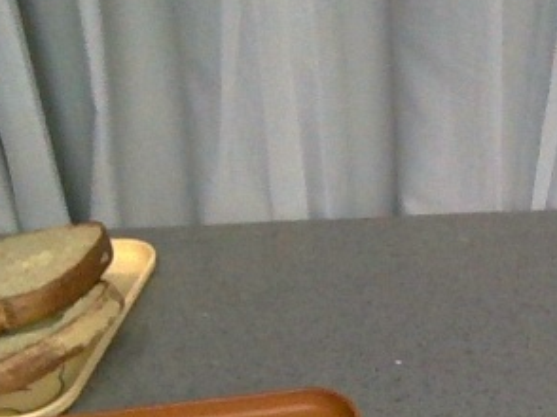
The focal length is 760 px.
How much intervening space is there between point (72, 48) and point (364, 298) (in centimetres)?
31.2

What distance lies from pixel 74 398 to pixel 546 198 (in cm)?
43.1

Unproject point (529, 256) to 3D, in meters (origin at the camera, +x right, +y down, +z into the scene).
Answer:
(0.210, 0.039, 0.611)

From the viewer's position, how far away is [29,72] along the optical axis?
66.4cm

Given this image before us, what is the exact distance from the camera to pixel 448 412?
1.467 feet

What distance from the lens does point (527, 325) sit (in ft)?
1.714

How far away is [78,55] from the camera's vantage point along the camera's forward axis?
0.665 meters

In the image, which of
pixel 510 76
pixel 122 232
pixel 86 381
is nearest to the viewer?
pixel 86 381

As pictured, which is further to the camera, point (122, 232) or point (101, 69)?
point (122, 232)

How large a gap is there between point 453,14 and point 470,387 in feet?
0.949

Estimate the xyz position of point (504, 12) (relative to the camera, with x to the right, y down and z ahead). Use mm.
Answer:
(174, -151, 583)

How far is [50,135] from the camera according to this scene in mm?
704

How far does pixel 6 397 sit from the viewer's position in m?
0.488

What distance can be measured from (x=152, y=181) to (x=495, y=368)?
0.372m

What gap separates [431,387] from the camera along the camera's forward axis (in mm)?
470

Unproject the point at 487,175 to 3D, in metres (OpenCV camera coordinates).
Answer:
(0.185, -0.030, 0.658)

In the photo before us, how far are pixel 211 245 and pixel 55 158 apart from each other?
16.0 centimetres

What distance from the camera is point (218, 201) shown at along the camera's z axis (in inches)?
27.74

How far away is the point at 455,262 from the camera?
0.614 m

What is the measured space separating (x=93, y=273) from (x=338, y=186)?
10.38 inches

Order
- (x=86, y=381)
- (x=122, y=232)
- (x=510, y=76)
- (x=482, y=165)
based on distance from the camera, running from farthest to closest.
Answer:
(x=122, y=232), (x=482, y=165), (x=510, y=76), (x=86, y=381)

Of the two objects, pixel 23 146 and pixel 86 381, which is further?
pixel 23 146

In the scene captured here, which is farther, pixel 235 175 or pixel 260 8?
pixel 235 175
